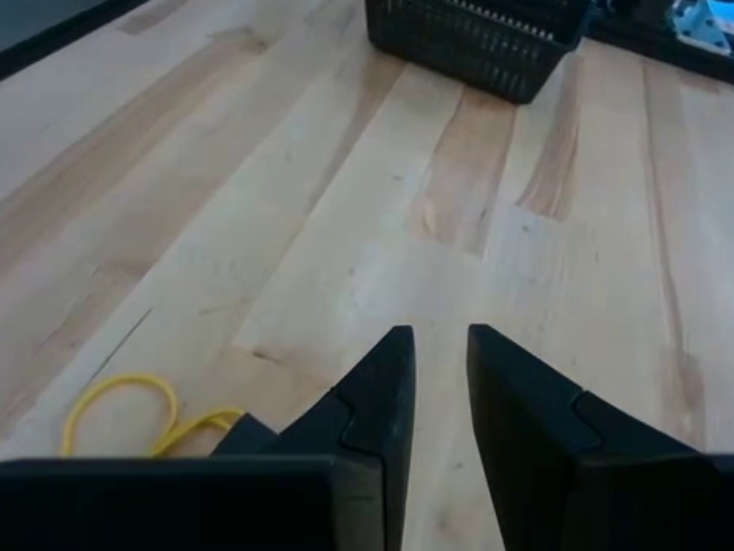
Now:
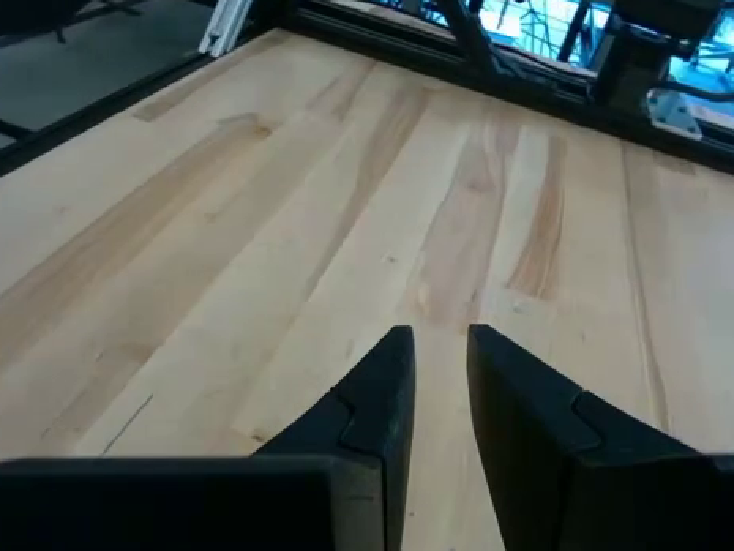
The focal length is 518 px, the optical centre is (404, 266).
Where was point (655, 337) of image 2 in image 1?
[672, 256]
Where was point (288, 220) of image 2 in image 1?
[287, 136]
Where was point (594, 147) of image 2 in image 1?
[612, 63]
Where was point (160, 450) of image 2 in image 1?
[159, 364]
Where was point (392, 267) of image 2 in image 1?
[397, 184]
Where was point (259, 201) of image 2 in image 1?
[257, 116]
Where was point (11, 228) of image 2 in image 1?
out of view
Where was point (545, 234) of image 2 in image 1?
[559, 152]
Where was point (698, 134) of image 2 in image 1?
[726, 49]
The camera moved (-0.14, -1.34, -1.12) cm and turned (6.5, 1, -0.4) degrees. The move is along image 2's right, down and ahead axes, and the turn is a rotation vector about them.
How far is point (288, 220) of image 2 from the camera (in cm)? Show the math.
Same point in image 1: (287, 136)
Lens distortion: small
With the camera's turn undone = (287, 136) rotated by (-6.5, -1, 0.4) degrees = (281, 196)
Disparity in y = 196 - 220 = -24 px
Pixels from centre = 196 - 266 = -70 px
Depth = (focal length · move down - pixels from centre · move ahead) / disparity = (518 · (-1.34) - (-70) · (-1.12)) / (-24) = (-694.12 - 78.4) / (-24) = -772.52 / (-24) = 32.2 cm
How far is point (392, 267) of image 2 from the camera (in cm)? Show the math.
Same point in image 1: (397, 184)
Lens distortion: small
With the camera's turn undone = (397, 184) rotated by (-6.5, -1, 0.4) degrees = (388, 243)
Disparity in y = 243 - 267 = -24 px
Pixels from centre = 243 - 266 = -23 px
Depth = (focal length · move down - pixels from centre · move ahead) / disparity = (518 · (-1.34) - (-23) · (-1.12)) / (-24) = (-694.12 - 25.76) / (-24) = -719.88 / (-24) = 30.0 cm
